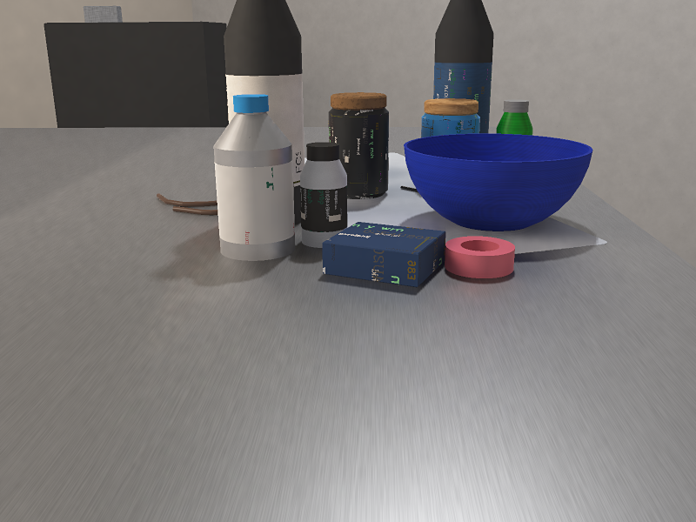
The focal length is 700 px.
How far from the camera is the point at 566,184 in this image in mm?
650

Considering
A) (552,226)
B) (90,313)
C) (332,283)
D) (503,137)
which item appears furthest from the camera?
(503,137)

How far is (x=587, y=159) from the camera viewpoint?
663 millimetres

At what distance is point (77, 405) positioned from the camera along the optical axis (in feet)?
1.229

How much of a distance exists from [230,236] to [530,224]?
0.291m

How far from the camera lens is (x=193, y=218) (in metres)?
0.753

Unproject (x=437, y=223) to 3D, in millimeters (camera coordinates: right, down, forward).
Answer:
(92, -39, 727)

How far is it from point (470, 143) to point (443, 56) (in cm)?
17.5

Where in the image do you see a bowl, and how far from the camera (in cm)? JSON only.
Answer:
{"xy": [496, 183], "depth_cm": 63.2}

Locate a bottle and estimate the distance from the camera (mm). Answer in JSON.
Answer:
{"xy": [323, 194], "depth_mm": 631}

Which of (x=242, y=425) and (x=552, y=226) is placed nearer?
(x=242, y=425)

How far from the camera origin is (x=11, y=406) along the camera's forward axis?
37.4 cm

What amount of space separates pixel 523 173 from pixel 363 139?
0.235m

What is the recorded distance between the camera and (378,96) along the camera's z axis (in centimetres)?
80.4

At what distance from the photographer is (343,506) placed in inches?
11.54

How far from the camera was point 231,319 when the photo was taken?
0.486m

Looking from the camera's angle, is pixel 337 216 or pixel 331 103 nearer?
pixel 337 216

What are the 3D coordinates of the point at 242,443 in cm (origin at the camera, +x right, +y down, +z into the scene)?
(-5.1, 8.8, 33.9)

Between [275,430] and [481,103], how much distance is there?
0.675 m
